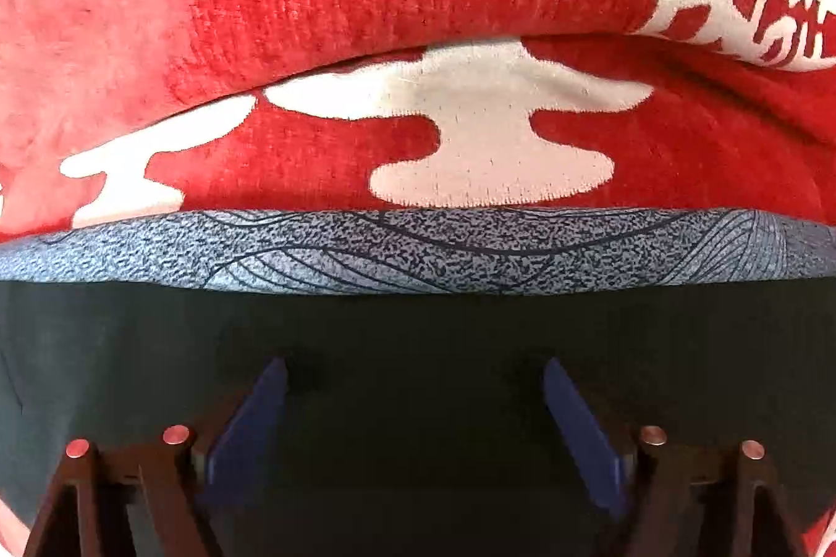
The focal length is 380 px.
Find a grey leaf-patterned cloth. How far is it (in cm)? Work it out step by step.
Position in the image: (423, 251)
Opposite edges: (420, 209), (420, 293)
Size in pixels = 293 − 209 = 84 px
Physical size ≈ 2.7 cm
Distance = focal length × physical size / size in pixels = 380 × 2.7 / 84 = 12.2 cm
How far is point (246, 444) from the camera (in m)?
0.079
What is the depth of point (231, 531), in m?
0.105
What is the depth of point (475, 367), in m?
0.115
